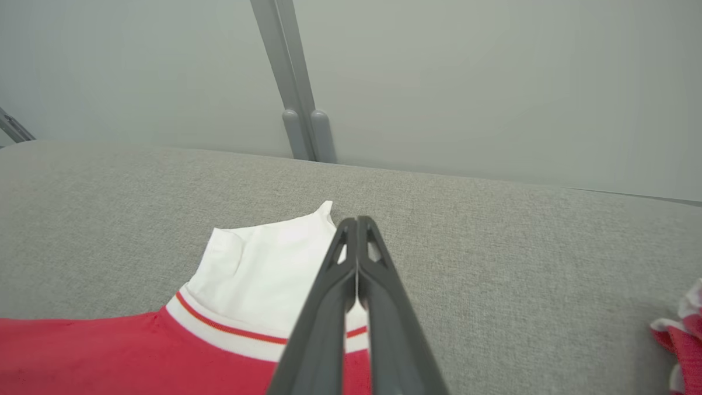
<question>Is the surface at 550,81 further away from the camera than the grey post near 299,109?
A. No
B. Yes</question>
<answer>A</answer>
